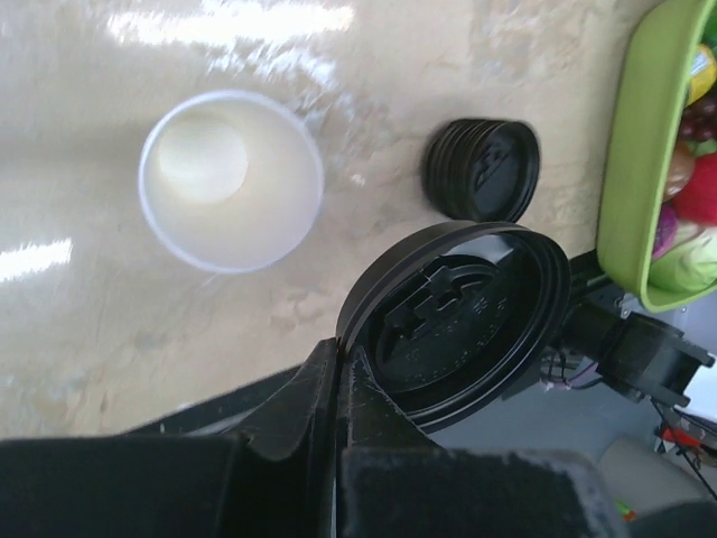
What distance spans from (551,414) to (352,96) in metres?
0.533

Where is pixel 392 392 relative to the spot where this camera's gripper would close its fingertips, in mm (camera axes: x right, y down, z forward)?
(19, 24, 29)

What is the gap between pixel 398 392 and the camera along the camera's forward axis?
178mm

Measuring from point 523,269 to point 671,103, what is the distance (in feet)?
1.180

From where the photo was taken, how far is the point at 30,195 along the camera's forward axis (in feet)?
0.864

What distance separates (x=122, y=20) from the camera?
25.5cm

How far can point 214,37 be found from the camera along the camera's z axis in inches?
11.01

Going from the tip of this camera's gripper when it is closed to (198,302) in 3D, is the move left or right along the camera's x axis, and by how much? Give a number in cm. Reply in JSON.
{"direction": "left", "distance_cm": 12.1}

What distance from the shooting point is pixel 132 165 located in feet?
0.930

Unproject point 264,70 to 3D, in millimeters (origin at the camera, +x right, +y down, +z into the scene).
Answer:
(-70, -140, 300)

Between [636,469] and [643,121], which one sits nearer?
[643,121]

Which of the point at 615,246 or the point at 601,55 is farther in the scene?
the point at 615,246

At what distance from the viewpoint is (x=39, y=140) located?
0.256 m

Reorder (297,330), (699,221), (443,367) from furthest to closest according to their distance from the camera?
(699,221) > (297,330) > (443,367)

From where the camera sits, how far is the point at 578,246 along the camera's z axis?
0.535 m

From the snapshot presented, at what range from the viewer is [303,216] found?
24.0 cm

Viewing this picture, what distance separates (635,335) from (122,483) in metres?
0.536

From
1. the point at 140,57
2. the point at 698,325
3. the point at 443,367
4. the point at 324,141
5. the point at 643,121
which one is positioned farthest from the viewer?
the point at 698,325

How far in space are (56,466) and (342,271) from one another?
0.358 meters

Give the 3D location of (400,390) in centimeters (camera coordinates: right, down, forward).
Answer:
(1.4, 4.8, 17.8)

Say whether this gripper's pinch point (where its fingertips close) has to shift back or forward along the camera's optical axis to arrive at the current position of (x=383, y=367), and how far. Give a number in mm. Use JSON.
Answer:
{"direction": "forward", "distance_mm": 18}

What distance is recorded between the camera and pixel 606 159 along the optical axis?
502mm

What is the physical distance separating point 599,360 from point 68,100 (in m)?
0.552

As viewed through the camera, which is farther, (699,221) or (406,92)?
(699,221)

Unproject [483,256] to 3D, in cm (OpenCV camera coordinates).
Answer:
(4.4, -0.6, 16.2)

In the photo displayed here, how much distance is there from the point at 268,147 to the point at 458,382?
0.211m

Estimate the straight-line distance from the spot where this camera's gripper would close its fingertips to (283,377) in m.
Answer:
0.270
